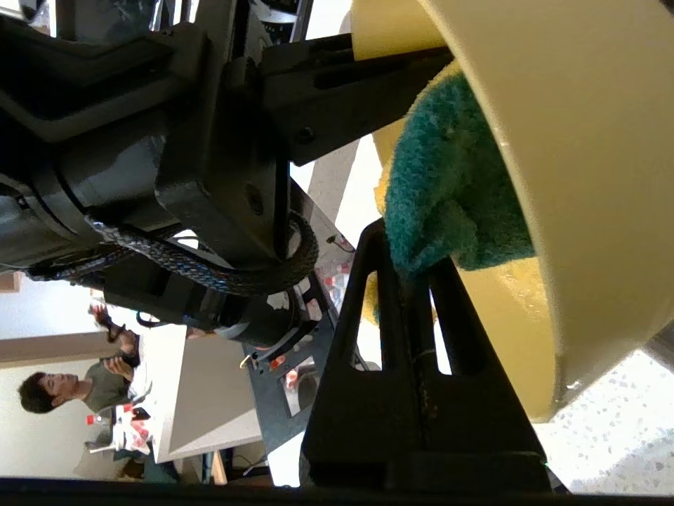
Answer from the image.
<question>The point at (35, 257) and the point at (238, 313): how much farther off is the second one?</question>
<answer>319 mm</answer>
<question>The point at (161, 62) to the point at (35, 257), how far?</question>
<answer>107 mm</answer>
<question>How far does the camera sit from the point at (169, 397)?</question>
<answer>1468 mm</answer>
